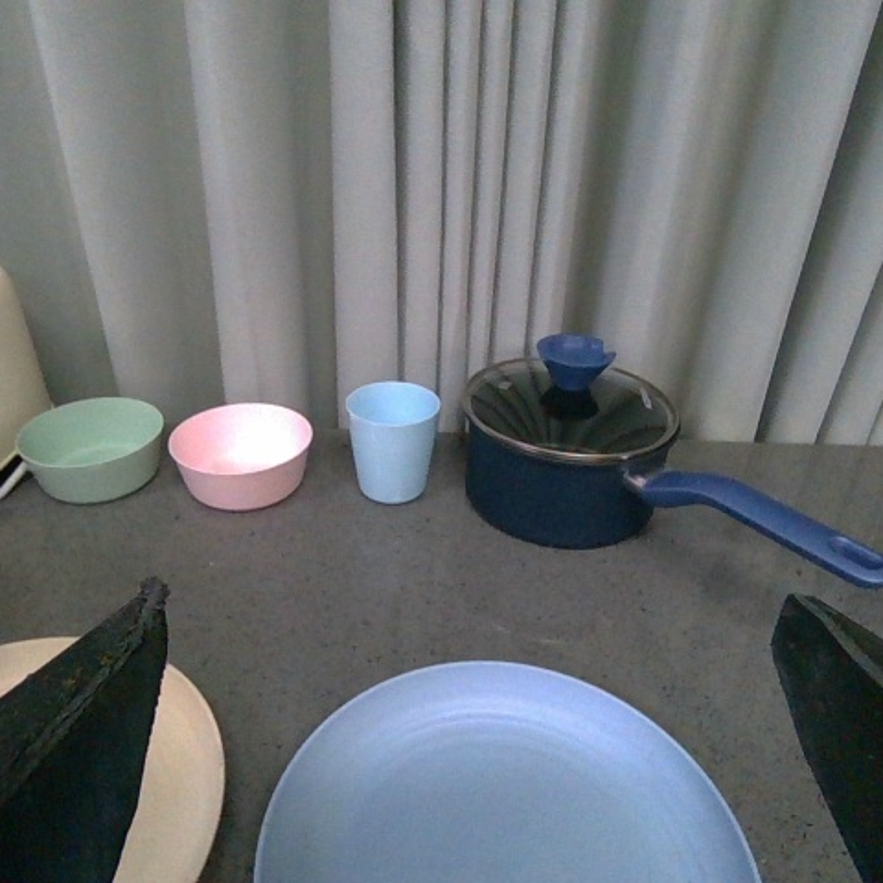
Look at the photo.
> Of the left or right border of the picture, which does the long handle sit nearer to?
right
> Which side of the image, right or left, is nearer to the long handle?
right
